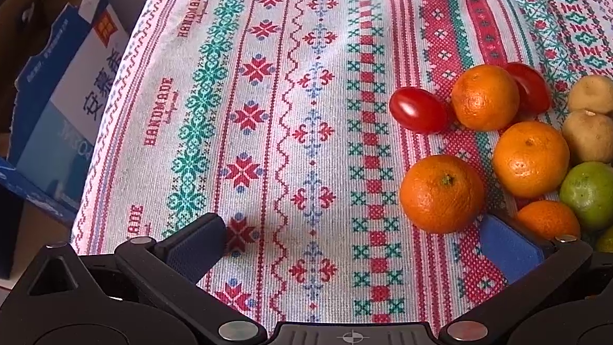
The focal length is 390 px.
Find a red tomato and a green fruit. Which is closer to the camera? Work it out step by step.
Red tomato: at (419, 111), depth ≈ 17.0 cm
Green fruit: at (593, 190), depth ≈ 13.2 cm
Comparison: 13.2 < 17.0
Closer to the camera: green fruit
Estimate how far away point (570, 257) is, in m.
0.081
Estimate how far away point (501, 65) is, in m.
0.188
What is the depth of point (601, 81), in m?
0.165
